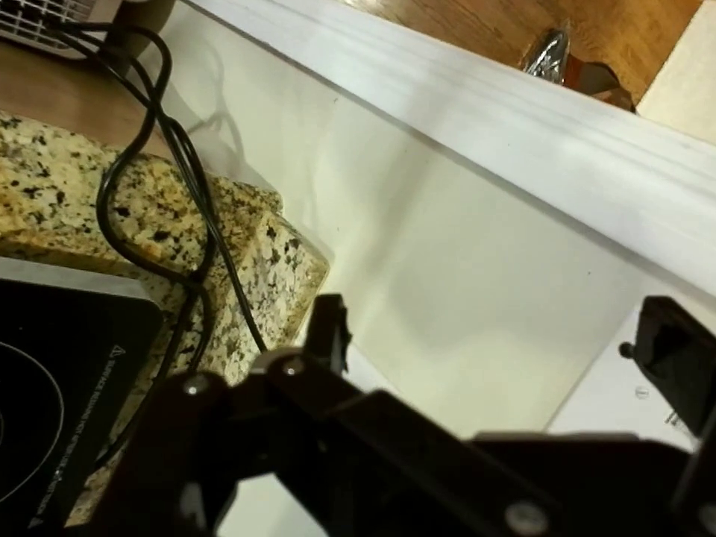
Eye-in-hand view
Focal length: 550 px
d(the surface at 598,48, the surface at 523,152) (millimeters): 2217
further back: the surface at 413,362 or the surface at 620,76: surface at 620,76
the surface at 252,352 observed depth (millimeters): 532
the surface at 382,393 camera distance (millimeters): 99
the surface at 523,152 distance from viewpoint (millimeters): 361
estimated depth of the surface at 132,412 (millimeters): 582
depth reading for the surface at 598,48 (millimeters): 2214
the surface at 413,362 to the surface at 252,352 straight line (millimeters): 186
